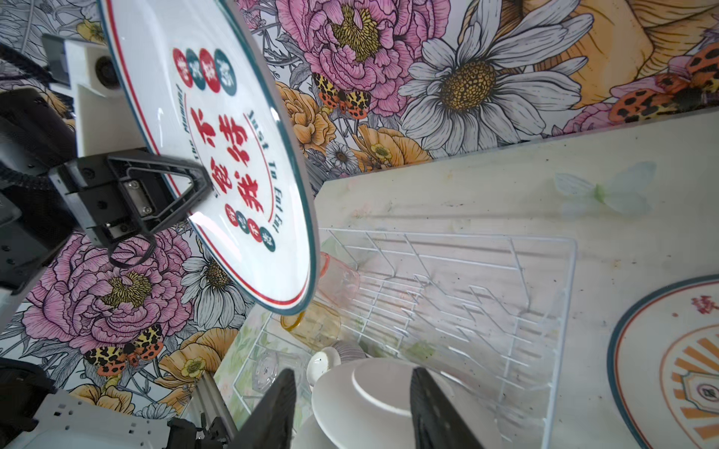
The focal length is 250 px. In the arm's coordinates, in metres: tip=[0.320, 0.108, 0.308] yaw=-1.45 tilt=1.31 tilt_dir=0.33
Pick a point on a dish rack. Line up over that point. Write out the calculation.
Dish rack: at (460, 304)
Going straight down, the gripper lands: below the picture
Error right in the picture ≈ -0.015 m
Error up in the picture ≈ 0.171 m
Picture right, in the arm's axes = (cos(yaw), sin(yaw)) = (cos(-1.45), sin(-1.45)) = (0.121, -0.993)
Picture up, in the arm's axes = (-sin(yaw), cos(yaw)) = (0.993, 0.121)
Move = error right · picture right + error up · picture up = -0.015 · (0.121, -0.993) + 0.171 · (0.993, 0.121) = (0.168, 0.036) m
Target = tip + move = (0.320, 0.108) + (0.168, 0.036) = (0.488, 0.144) m
Length of the move = √(0.168² + 0.036²) = 0.172 m
Lined up to begin with (within 0.02 m)? 0.172 ≥ 0.02, so no
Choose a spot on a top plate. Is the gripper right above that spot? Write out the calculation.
Top plate: at (198, 83)
Going straight down, the gripper lands: below the picture
Error right in the picture ≈ -0.026 m
Error up in the picture ≈ 0.121 m
Picture right, in the arm's axes = (cos(yaw), sin(yaw)) = (cos(-1.45), sin(-1.45)) = (0.121, -0.993)
Picture up, in the arm's axes = (-sin(yaw), cos(yaw)) = (0.993, 0.121)
Move = error right · picture right + error up · picture up = -0.026 · (0.121, -0.993) + 0.121 · (0.993, 0.121) = (0.117, 0.040) m
Target = tip + move = (0.320, 0.108) + (0.117, 0.040) = (0.437, 0.148) m
Length of the move = √(0.117² + 0.040²) = 0.124 m
Lined up (within 0.02 m)? 0.124 ≥ 0.02, so no
